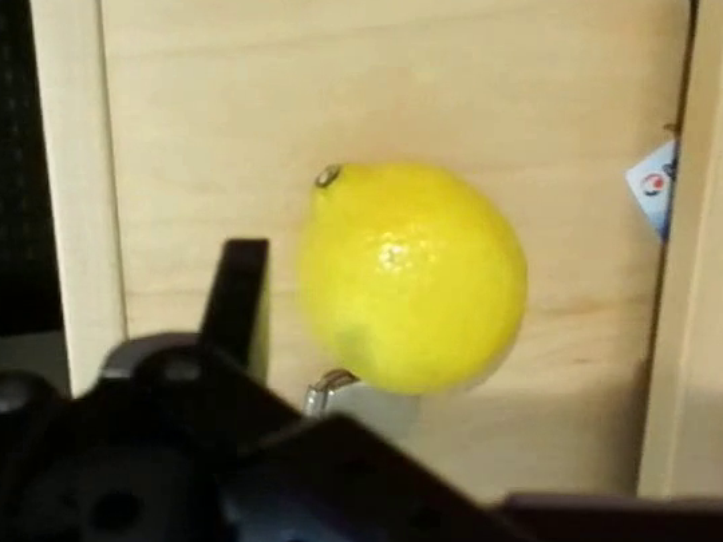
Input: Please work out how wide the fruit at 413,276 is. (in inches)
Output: 2.9 inches
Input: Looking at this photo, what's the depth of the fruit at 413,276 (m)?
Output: 0.291 metres
